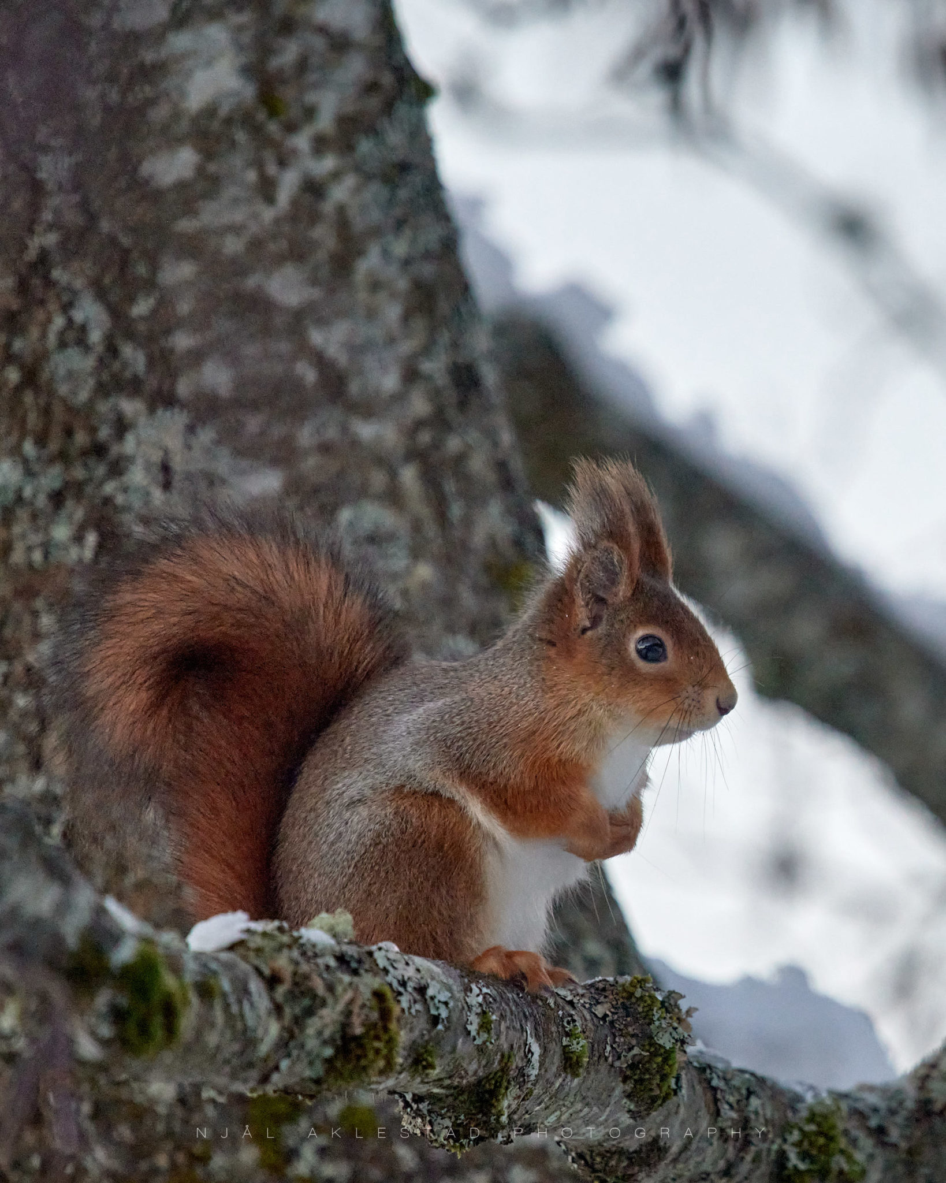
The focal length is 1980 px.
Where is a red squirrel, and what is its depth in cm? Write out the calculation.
Pixel: (386, 726)
Endpoints: (69, 726), (731, 707)
Apparent size = √((731 - 69)² + (726 - 707)²) = 662 px
True size ≈ 18.5 cm
Distance = focal length × true size / apparent size = 1980 × 18.5 / 662 = 55.3 cm
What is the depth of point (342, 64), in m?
0.659
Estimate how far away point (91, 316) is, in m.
0.626
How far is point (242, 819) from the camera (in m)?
0.546
